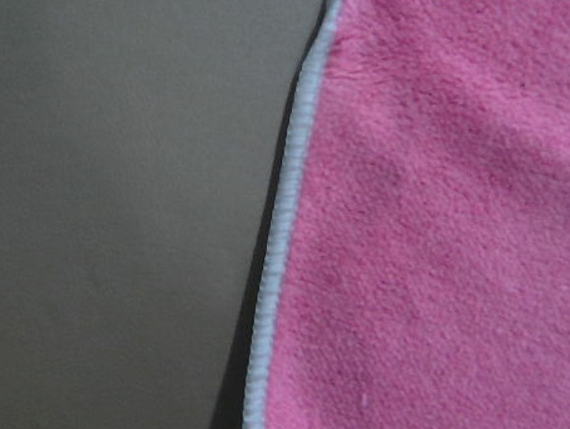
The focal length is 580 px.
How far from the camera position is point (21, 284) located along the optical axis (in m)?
0.153

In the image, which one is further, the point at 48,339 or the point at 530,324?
the point at 530,324

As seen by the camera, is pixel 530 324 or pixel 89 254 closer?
pixel 89 254

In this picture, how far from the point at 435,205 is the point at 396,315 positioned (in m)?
0.033

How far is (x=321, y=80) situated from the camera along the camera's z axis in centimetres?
16.6

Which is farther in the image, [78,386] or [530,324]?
[530,324]

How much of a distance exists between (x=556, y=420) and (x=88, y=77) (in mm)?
167

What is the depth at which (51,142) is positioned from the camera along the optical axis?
0.154 meters

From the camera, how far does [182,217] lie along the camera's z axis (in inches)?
6.34

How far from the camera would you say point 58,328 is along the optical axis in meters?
0.155

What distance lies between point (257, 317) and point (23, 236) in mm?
67

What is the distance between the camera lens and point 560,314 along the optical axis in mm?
178

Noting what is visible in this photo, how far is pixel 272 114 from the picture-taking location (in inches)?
6.52

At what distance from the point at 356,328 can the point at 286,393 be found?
2.7cm

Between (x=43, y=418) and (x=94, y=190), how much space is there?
63mm

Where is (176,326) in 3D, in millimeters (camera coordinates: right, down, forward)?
(-30, 31, 161)

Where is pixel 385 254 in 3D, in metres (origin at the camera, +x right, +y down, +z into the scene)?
(0.028, 0.011, 0.169)

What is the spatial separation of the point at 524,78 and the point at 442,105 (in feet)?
0.088

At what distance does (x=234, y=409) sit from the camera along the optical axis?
6.46 inches

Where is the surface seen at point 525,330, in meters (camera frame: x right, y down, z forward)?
(0.070, 0.034, 0.176)

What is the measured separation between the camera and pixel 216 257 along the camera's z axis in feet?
0.534
